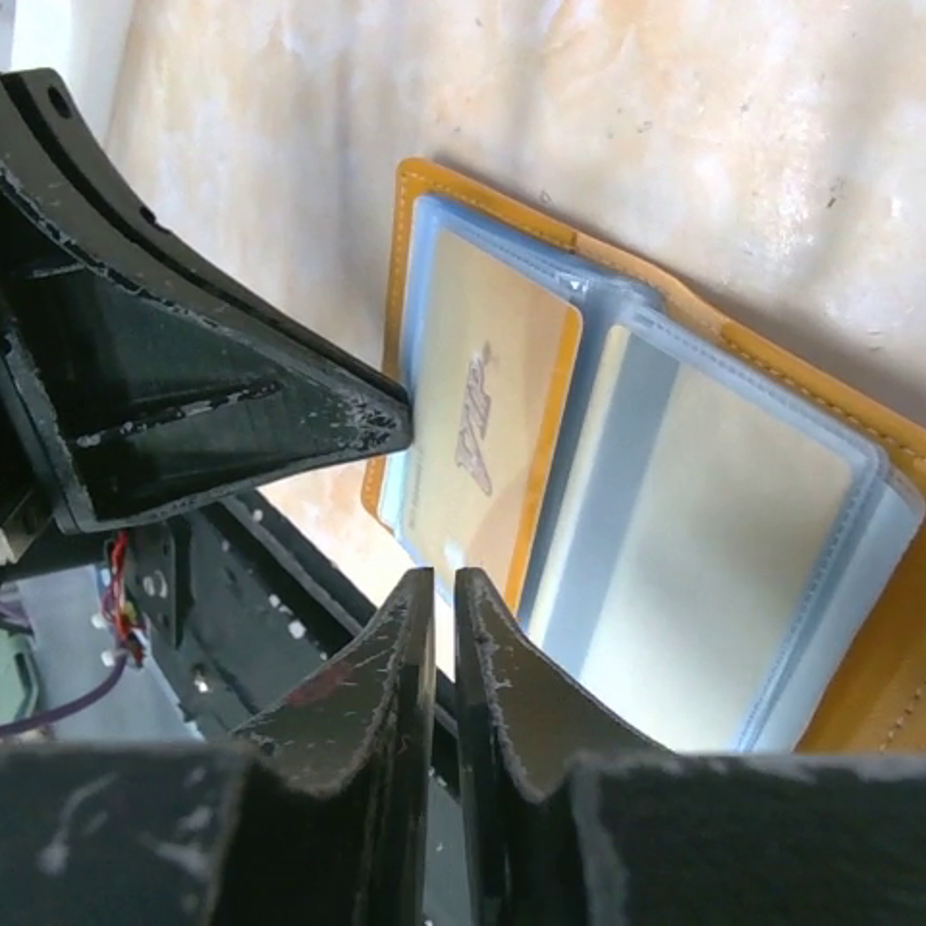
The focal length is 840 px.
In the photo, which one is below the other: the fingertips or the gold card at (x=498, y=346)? The fingertips.
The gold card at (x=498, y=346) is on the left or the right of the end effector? Right.
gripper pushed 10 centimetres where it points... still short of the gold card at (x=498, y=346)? No.
